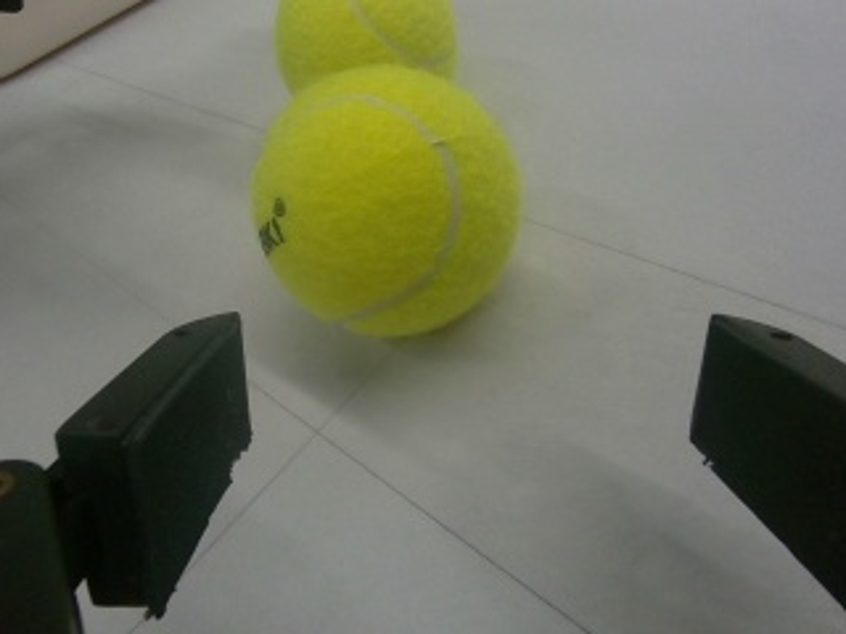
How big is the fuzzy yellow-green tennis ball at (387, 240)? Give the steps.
Physical span ≈ 6.1 cm
Edges: (387, 67), (387, 336)
Span in the image = 336 - 67 = 269 px
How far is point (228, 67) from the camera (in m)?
0.308
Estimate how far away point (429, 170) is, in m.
0.117
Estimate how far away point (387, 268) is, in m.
0.122
